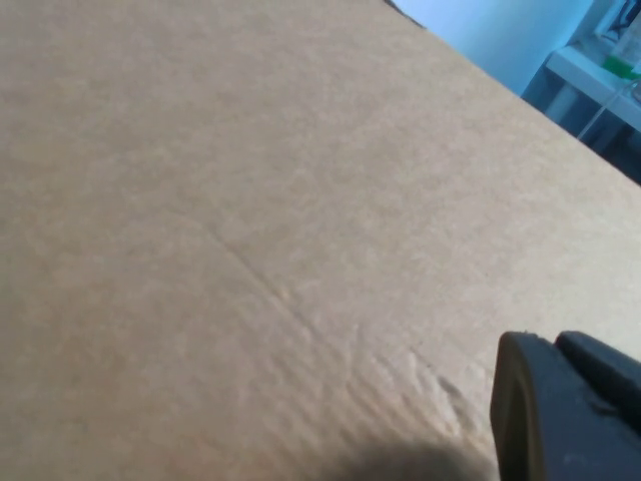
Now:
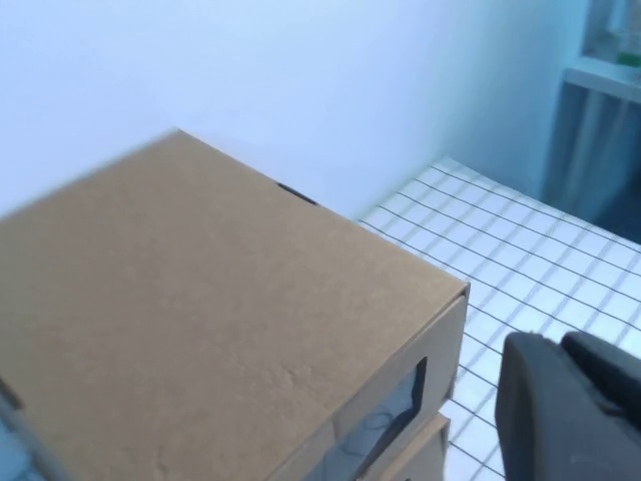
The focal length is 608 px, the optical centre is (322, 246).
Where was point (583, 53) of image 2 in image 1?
[570, 44]
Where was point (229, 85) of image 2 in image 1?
out of view
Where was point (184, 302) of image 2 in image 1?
[93, 128]
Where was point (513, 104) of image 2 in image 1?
[501, 67]
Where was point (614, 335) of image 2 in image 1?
hidden
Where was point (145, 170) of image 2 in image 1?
out of view
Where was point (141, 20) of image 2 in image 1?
out of view
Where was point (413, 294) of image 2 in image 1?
out of view
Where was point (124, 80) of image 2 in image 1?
out of view
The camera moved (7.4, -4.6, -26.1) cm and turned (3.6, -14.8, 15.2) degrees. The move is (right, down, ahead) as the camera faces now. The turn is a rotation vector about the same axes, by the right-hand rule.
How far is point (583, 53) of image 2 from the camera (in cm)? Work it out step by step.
Same point in image 1: (570, 44)
Lens distortion: small
Corrected for the turn = (570, 44) rotated by (-3.6, 14.8, -15.2) degrees = (700, -26)
Disparity in x = 700 - 583 = 117 px
Pixels from centre = 700 - 322 = 378 px
Depth = (focal length * move right - pixels from centre * move ahead) / disparity = (608 * 7.4 - 378 * (-26.1)) / 117 = (4499.2 - (-9865.8)) / 117 = 14365 / 117 = 122.8 cm
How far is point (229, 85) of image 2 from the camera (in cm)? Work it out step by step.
Same point in image 1: out of view, so can't triangulate
Estimated depth: about 59.6 cm
